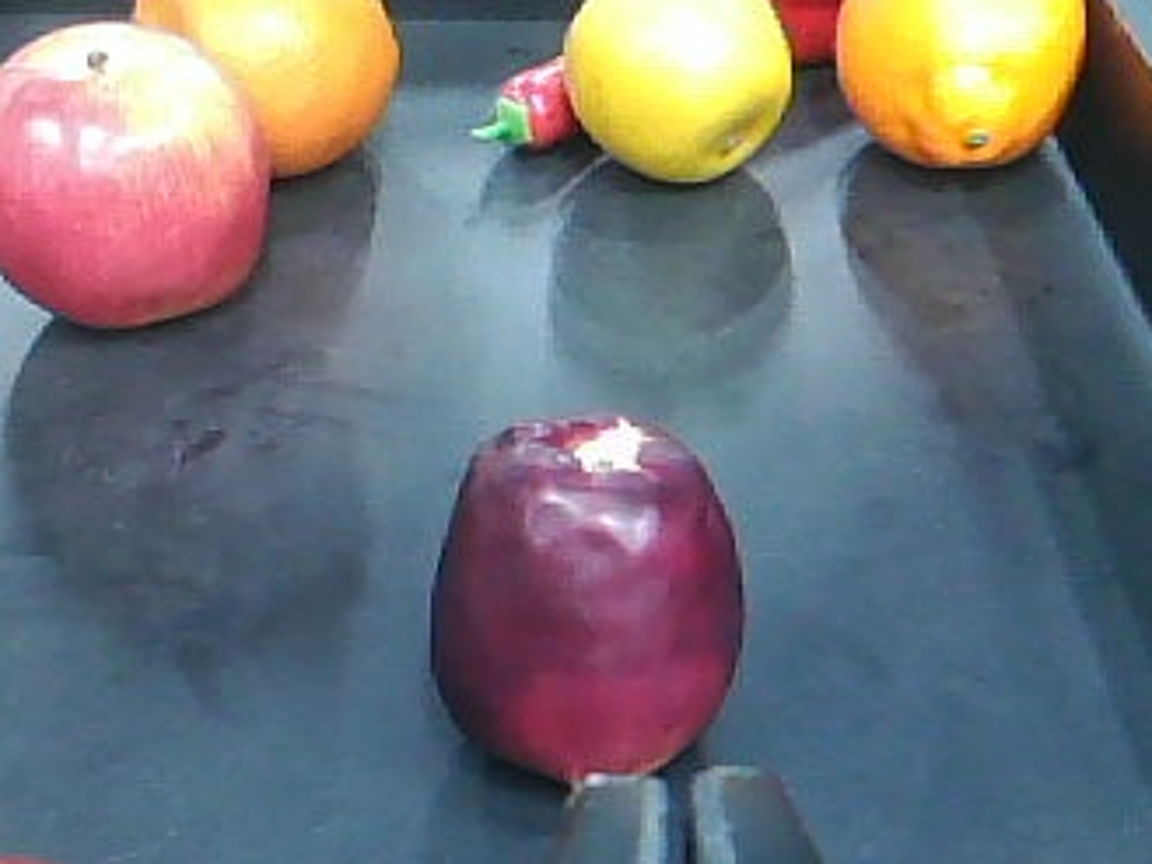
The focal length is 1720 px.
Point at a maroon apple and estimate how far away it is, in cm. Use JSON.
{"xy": [586, 571], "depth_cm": 37.7}
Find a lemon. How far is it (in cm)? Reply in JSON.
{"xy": [681, 57], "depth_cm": 62.3}
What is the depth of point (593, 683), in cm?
38.3
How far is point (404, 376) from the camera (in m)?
0.565
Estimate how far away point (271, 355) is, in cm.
57.2
